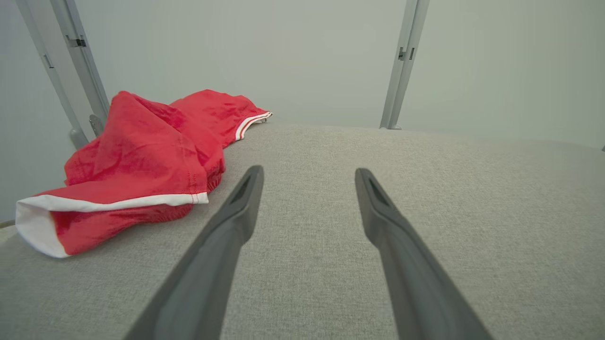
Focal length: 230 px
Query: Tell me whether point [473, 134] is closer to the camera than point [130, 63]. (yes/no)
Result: No
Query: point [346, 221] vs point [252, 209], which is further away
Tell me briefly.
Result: Probably point [346, 221].
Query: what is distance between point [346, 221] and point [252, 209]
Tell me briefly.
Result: Just about 182 millimetres.
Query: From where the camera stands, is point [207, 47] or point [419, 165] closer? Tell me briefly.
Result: Point [419, 165] is the nearer one.
